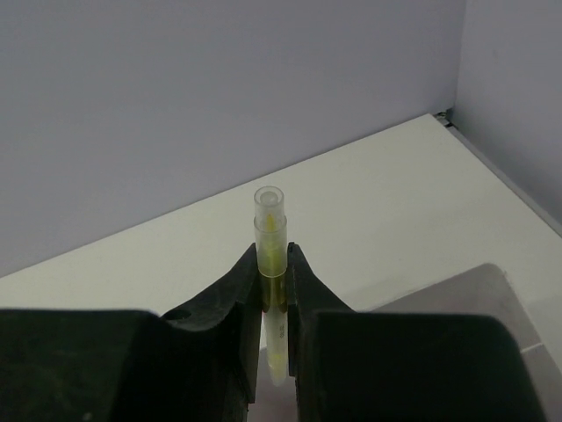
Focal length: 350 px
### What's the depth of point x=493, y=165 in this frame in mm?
Approximately 444 millimetres

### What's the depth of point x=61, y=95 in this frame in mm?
Approximately 360 millimetres

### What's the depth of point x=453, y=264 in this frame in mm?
Approximately 353 millimetres

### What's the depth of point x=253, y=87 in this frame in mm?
Approximately 411 millimetres

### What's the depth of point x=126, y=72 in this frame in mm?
Approximately 361 millimetres

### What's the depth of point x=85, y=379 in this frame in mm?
Approximately 30 millimetres

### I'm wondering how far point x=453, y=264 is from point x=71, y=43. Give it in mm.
Approximately 438 millimetres

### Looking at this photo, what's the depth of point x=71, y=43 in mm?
Approximately 330 millimetres

